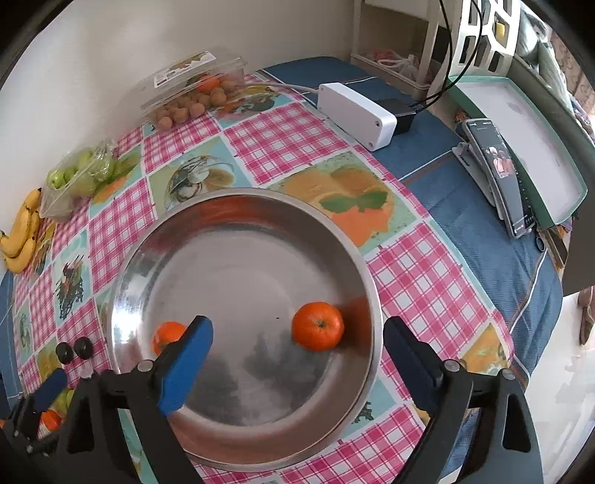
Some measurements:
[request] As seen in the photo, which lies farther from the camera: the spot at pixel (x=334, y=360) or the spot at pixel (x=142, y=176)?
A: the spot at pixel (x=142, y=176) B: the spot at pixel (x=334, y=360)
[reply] A
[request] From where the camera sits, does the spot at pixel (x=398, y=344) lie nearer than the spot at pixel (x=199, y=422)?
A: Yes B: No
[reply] A
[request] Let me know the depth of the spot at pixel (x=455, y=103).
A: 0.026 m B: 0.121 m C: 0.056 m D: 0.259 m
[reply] D
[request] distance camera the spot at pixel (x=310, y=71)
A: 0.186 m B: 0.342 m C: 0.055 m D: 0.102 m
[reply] B
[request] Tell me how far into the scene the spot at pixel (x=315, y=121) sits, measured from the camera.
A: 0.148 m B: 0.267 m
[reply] B
